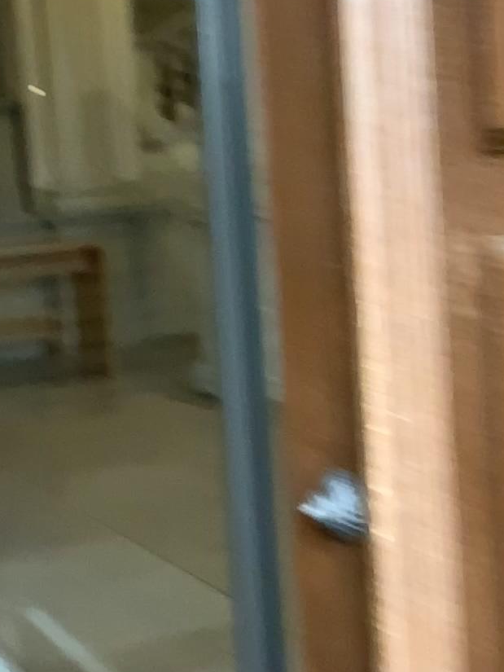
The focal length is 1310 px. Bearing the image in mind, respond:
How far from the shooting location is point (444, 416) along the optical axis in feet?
3.28

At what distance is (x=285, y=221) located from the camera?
1.12m

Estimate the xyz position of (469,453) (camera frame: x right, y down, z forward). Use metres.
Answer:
(0.16, 0.09, 0.98)

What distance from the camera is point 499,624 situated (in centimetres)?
97

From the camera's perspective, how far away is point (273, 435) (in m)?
1.69

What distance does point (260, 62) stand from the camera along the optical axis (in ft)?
3.81

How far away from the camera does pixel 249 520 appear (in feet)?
6.31

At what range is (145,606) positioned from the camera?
473 cm

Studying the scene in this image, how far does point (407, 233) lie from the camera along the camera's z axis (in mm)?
997

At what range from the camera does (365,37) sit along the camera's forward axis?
0.99 metres
